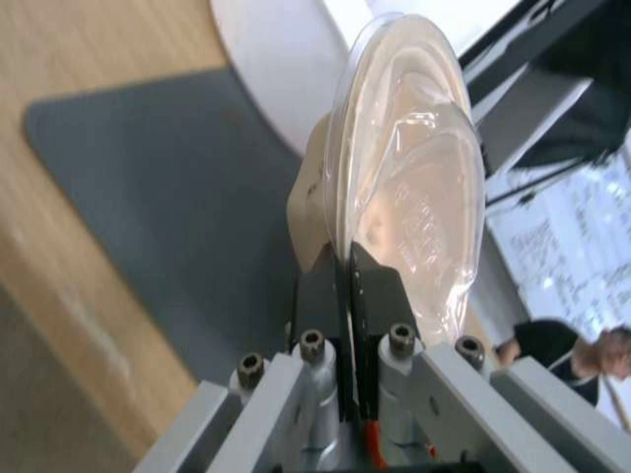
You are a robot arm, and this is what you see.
The real-world distance between pixel (57, 303) and pixel (559, 114) is approximately 1.31 meters.
Judging by eye, pixel (215, 307) is 0.16 meters from the camera.
In camera coordinates, pixel (471, 427) has a depth of 0.07 meters.
